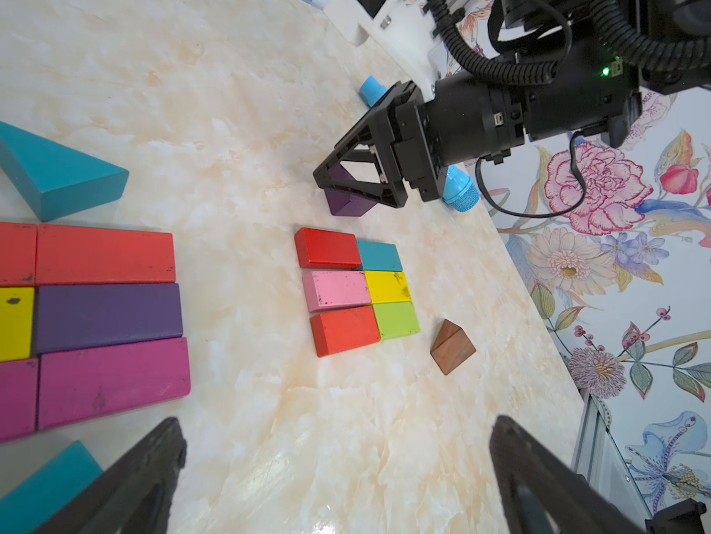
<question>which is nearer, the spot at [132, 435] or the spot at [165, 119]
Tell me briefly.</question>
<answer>The spot at [132, 435].</answer>
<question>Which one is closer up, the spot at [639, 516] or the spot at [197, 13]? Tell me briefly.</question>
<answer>The spot at [197, 13] is the nearer one.</answer>
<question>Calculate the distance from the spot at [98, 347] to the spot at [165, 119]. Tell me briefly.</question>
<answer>16.2cm or so.</answer>
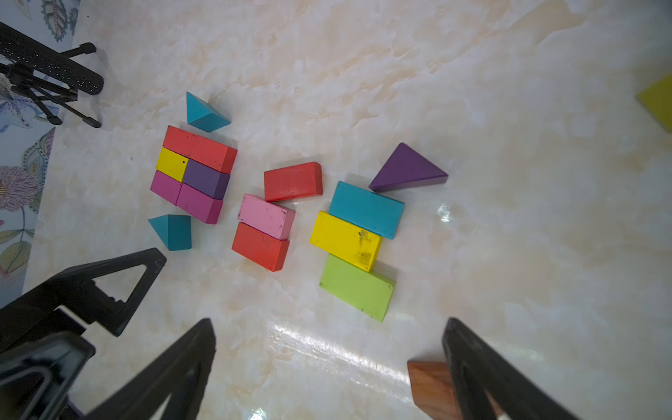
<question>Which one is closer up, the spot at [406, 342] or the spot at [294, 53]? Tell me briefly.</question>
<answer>The spot at [406, 342] is the nearer one.</answer>
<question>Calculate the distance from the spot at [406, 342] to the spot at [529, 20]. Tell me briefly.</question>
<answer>25.5cm or so.</answer>
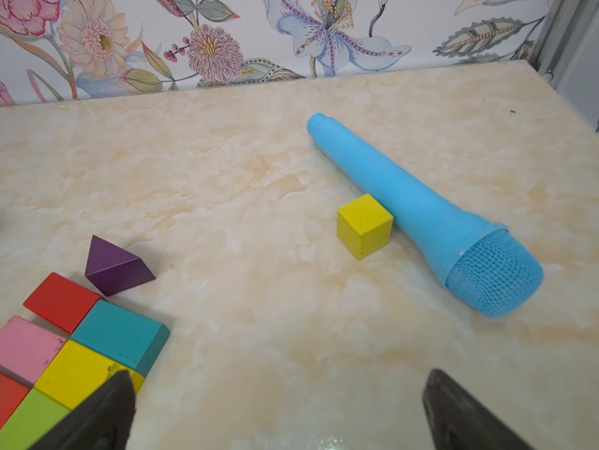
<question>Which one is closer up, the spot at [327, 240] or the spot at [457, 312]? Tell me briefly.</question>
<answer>The spot at [457, 312] is the nearer one.</answer>
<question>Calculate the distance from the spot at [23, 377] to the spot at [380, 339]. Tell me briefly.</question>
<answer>23.5cm or so.</answer>
